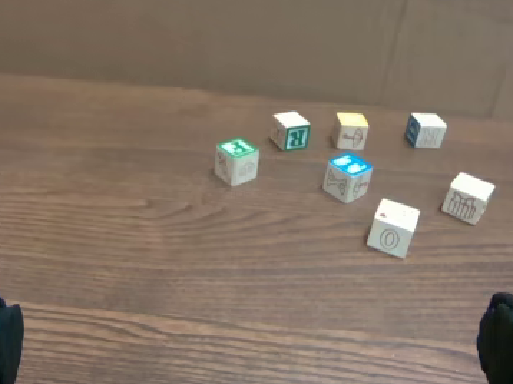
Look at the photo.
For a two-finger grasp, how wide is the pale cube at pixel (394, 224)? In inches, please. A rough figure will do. 1in
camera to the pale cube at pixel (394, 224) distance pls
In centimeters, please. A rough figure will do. 35cm
